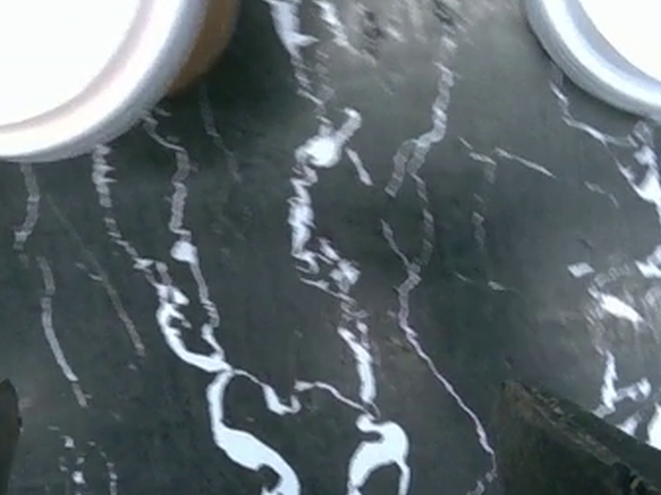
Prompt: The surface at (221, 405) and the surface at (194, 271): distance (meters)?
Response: around 0.05 m

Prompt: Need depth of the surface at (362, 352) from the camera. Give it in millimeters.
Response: around 277 mm

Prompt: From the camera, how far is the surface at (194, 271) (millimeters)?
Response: around 281 mm

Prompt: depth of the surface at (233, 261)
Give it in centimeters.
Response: around 28 cm

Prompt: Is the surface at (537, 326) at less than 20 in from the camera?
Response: yep

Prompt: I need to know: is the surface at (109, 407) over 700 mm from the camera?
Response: nope

